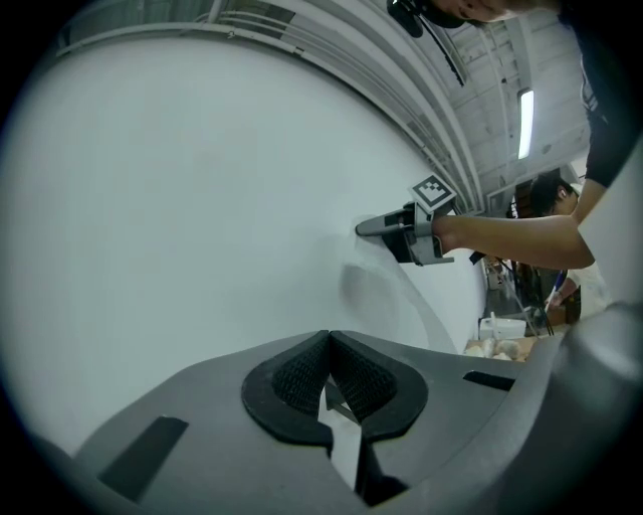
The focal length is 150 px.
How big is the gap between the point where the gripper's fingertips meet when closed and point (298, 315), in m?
0.141

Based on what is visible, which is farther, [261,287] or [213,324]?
[261,287]

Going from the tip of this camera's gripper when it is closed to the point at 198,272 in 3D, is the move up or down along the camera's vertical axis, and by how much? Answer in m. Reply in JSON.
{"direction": "up", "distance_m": 0.032}

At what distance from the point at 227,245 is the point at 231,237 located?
0.046ft

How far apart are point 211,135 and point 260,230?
0.783 feet

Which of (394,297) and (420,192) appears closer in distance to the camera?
(420,192)

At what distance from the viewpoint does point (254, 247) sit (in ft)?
0.736

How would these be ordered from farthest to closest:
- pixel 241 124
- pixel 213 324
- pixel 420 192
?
pixel 241 124, pixel 420 192, pixel 213 324

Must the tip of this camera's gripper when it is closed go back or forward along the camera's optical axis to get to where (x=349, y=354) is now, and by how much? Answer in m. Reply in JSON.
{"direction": "back", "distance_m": 0.028}

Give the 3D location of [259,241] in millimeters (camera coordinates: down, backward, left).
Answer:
(-23, -231, 102)

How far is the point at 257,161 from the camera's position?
263mm

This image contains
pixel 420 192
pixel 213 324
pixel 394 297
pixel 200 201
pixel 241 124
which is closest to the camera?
pixel 213 324

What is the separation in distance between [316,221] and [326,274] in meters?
0.108

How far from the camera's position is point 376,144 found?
0.653 m

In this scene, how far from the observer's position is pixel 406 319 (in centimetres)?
39.5

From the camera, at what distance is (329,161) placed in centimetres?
38.8

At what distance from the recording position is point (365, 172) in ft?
1.596

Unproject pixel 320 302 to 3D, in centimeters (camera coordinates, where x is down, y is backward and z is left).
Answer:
(8.2, -26.4, 0.4)

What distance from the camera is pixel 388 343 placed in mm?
80

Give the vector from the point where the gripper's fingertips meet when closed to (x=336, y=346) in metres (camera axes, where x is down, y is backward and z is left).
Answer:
(0.009, 0.014, -0.001)

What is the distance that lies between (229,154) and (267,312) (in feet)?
0.974

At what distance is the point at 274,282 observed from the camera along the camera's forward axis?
0.749 feet

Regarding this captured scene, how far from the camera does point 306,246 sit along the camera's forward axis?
0.911 ft

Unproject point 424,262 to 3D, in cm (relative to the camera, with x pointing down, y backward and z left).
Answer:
(0.9, -22.9, -17.1)

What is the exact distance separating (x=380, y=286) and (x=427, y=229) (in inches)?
7.56

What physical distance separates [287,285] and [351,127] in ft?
2.413

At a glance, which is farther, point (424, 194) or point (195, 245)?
point (424, 194)
